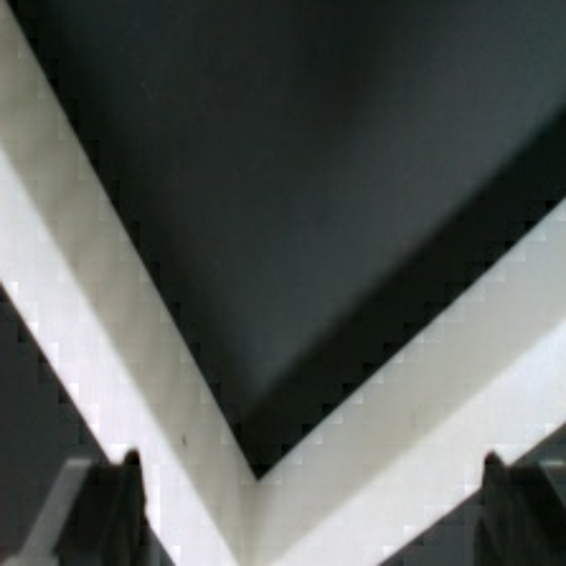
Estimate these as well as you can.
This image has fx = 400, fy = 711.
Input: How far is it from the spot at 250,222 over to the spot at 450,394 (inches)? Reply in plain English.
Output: Between the spot at 250,222 and the spot at 450,394, the distance is 2.9 in.
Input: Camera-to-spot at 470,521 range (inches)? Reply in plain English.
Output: The distance from the camera to the spot at 470,521 is 6.7 in.
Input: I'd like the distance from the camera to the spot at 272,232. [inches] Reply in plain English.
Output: In camera coordinates, the spot at 272,232 has a depth of 5.6 in.
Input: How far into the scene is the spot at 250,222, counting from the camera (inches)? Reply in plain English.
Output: The camera is separated from the spot at 250,222 by 5.6 in.
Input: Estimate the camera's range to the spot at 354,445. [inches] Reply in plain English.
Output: The spot at 354,445 is at a depth of 5.7 in.
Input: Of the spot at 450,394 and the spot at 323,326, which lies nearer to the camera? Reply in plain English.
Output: Looking at the spot at 450,394 and the spot at 323,326, the camera sits closer to the spot at 450,394.
